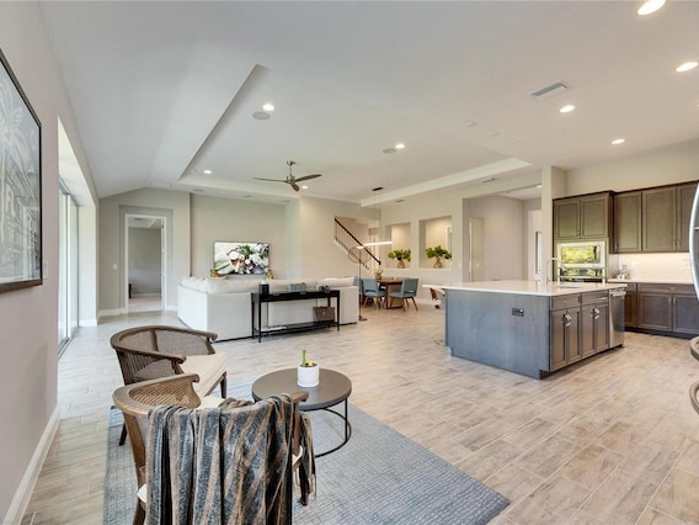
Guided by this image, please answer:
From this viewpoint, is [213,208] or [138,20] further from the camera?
[213,208]

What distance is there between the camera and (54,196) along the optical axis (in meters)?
2.48

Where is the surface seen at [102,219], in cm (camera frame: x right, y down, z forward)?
(-556, -95, 752)

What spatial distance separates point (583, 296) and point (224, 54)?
4.48m

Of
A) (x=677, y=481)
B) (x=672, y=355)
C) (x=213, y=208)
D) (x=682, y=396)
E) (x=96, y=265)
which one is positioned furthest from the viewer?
(x=213, y=208)

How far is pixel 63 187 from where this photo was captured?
4.92m

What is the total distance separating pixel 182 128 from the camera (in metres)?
4.54

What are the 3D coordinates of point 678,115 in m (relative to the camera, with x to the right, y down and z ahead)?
(4.12, -1.85, 4.55)

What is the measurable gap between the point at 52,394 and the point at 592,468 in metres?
3.61

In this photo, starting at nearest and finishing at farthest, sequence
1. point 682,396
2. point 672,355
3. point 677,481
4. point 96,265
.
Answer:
point 677,481 < point 682,396 < point 672,355 < point 96,265

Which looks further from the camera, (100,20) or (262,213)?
(262,213)

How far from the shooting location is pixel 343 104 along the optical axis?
432cm

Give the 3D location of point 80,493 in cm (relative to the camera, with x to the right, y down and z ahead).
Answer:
(-144, 124, 179)

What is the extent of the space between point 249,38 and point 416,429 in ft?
10.7

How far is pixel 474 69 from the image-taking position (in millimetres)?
3315

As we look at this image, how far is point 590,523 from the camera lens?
168cm

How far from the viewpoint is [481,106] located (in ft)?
13.6

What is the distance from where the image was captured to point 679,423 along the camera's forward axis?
2.72 metres

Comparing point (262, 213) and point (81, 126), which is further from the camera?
point (262, 213)

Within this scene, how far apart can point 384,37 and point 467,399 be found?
10.2 feet

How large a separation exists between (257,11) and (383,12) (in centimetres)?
88

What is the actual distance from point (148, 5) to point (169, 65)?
2.62 ft

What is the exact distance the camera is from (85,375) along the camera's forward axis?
361 cm
